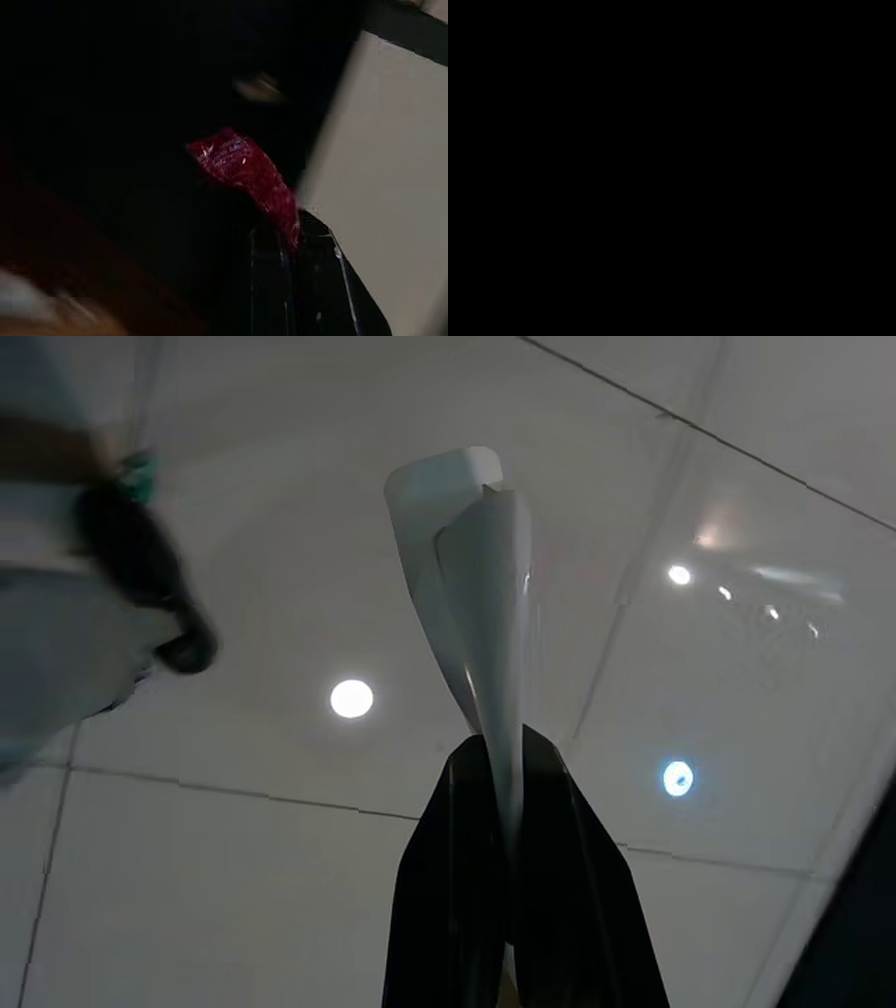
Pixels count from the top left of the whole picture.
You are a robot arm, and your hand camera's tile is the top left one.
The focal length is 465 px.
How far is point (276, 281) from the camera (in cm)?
7.8
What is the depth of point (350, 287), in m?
0.079
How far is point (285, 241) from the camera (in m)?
0.089
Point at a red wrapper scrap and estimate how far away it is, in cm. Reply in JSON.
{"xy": [248, 176], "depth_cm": 9.9}
